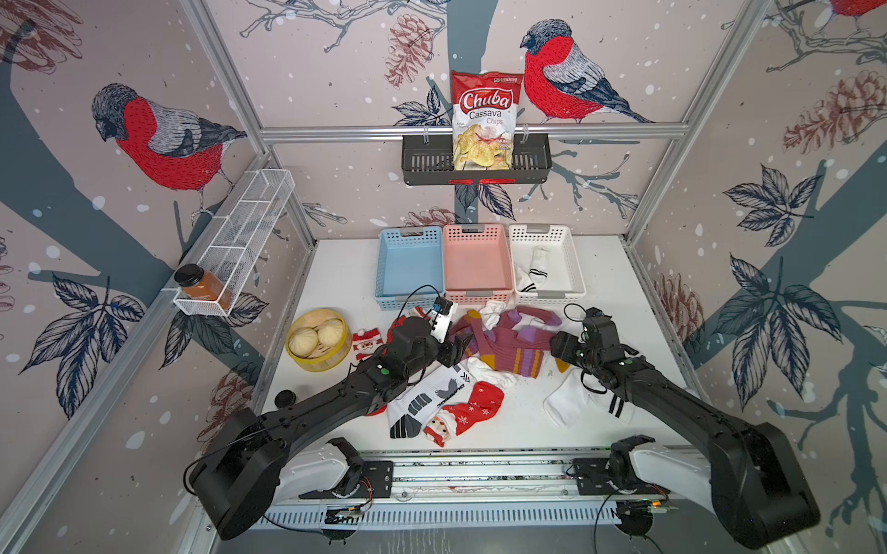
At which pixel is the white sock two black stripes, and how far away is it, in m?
(539, 271), 1.102 m
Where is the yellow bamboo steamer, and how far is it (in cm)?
(317, 340), 91.7 cm
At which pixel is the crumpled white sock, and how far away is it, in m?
(493, 310), 1.013 m
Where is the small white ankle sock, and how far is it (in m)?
(479, 372), 0.887 m
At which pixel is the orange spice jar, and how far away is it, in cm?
(196, 284), 60.6 cm
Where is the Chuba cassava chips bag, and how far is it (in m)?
(486, 105), 0.864 m
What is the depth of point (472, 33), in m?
0.80
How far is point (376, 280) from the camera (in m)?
1.02
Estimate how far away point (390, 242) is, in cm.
118.1
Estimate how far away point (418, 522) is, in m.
0.70
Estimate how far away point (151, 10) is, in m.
0.69
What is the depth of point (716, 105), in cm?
87.1
